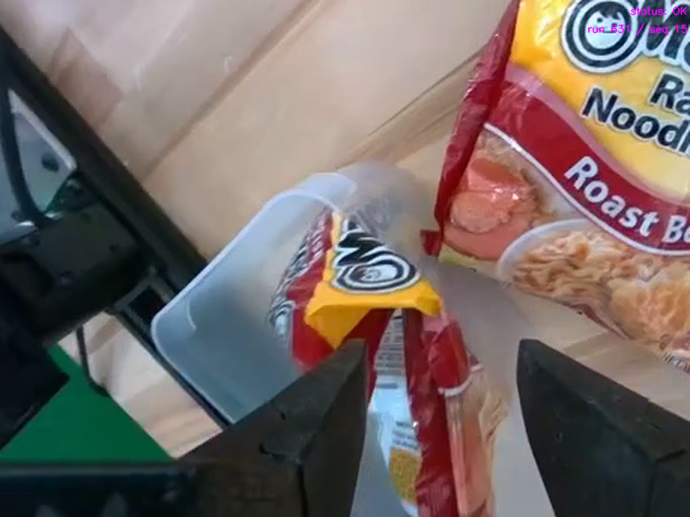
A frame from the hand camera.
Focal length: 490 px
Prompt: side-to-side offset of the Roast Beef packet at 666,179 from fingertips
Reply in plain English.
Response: Looks like 7.5 centimetres to the right.

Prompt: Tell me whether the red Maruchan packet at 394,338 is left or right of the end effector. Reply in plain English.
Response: My answer: left.

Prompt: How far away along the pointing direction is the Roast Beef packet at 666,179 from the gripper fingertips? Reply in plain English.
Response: About 6.0 centimetres along the axis.

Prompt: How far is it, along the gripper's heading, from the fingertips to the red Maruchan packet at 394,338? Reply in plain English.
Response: The red Maruchan packet at 394,338 is 1.5 centimetres ahead.

